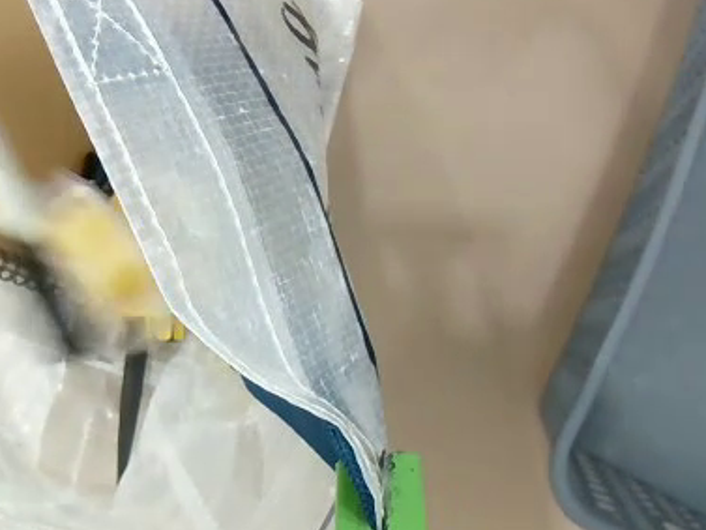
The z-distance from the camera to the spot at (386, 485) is 13.1 cm.
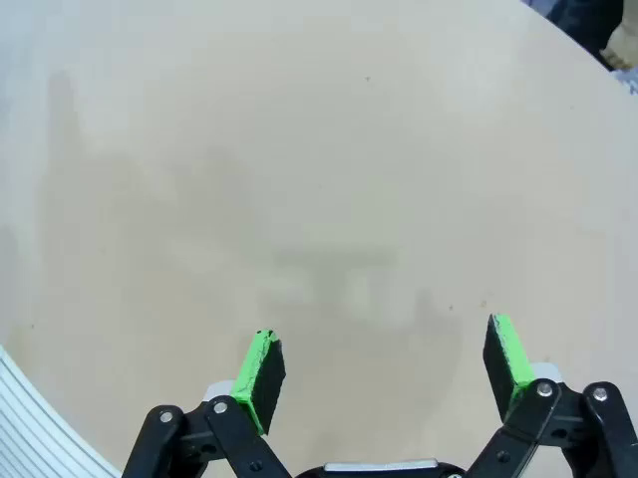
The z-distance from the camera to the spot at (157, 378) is 24.6 cm.
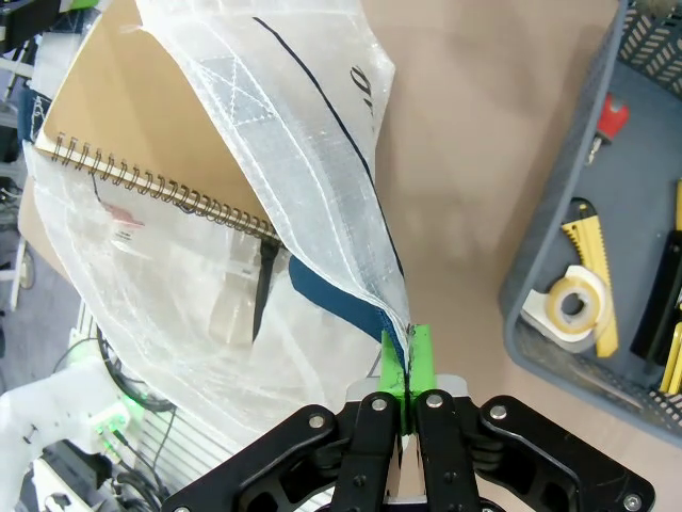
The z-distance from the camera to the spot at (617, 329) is 28.3 cm.
